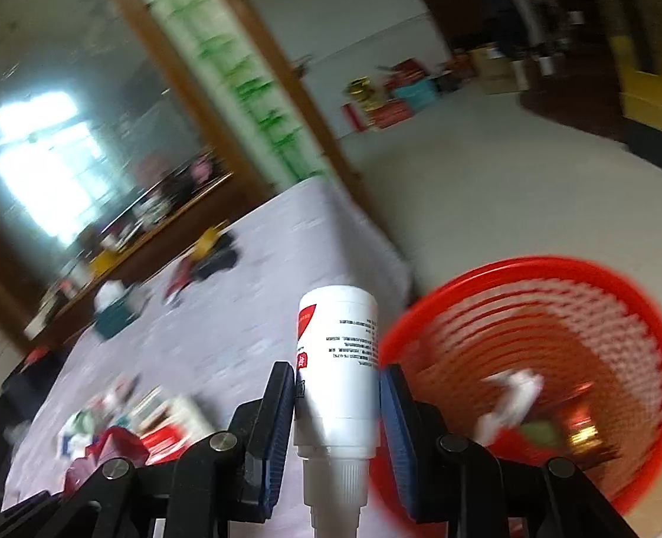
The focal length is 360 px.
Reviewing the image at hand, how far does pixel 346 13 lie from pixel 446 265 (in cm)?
365.1

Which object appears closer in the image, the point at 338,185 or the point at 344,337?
the point at 344,337

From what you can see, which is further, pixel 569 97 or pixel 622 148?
pixel 569 97

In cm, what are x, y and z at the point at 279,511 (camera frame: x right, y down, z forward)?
(-3.7, 17.0, 21.3)

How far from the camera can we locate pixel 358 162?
131.92 inches

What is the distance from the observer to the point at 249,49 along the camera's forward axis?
3.120 ft

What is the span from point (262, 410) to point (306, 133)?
1125 millimetres

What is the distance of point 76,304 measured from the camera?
1126 mm

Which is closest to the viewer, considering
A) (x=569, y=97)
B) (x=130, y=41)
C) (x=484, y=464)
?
(x=484, y=464)

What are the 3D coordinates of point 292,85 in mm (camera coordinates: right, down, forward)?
(-107, -506, 906)

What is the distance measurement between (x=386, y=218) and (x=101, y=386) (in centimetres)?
190.1

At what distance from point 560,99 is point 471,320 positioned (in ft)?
8.787

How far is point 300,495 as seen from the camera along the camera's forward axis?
217 millimetres

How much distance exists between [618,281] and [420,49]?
461.4 centimetres

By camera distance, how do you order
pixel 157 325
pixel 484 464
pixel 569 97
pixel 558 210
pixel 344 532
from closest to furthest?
pixel 484 464 < pixel 344 532 < pixel 157 325 < pixel 558 210 < pixel 569 97

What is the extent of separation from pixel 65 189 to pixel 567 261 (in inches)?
60.93

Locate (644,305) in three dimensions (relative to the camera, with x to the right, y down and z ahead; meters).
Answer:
(0.195, 0.021, 0.162)

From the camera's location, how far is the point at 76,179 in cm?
111.2

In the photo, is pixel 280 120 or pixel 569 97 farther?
pixel 569 97

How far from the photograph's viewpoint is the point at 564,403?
0.239m

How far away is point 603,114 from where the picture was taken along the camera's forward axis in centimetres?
158.1

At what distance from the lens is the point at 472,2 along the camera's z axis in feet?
11.143

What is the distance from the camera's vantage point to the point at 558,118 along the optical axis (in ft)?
6.638
